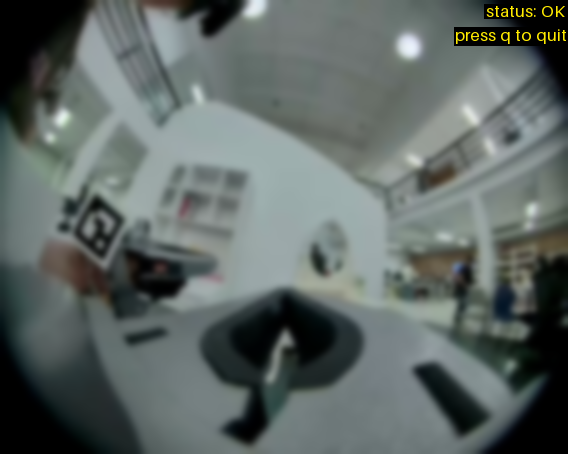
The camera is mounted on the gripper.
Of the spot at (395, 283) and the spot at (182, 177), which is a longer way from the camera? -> The spot at (395, 283).
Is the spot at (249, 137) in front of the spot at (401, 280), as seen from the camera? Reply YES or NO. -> YES.
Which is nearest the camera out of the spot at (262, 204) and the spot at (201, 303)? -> The spot at (201, 303).
